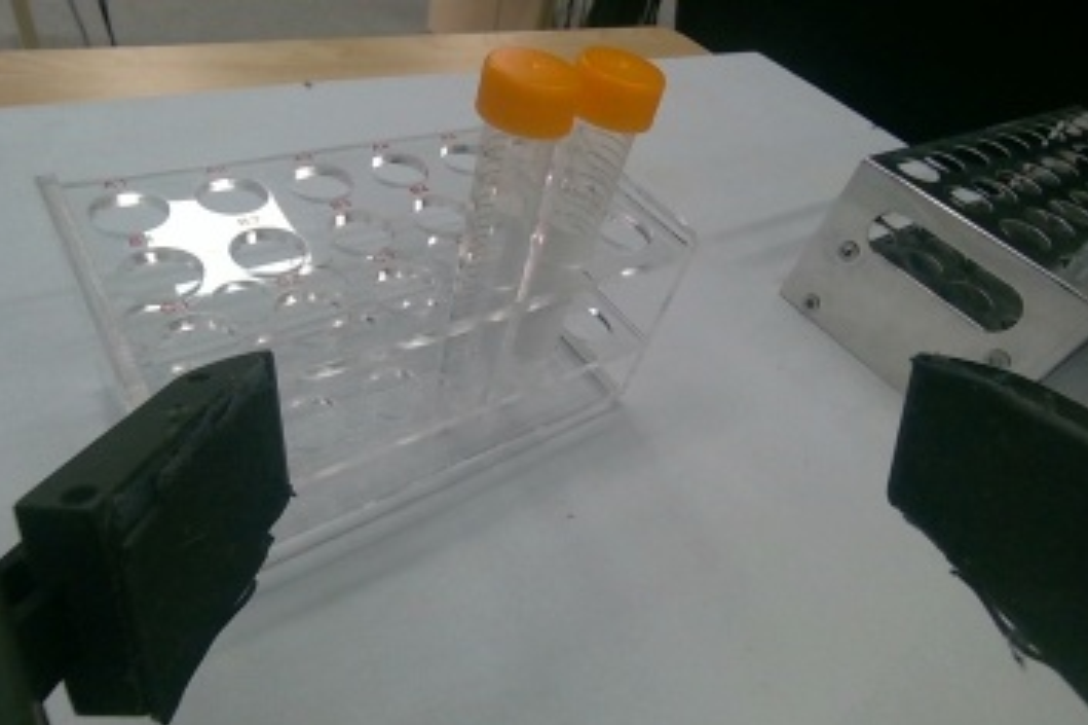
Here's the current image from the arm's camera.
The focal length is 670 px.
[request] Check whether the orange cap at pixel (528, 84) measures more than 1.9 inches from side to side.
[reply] no
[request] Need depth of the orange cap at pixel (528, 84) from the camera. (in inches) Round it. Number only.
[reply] 5
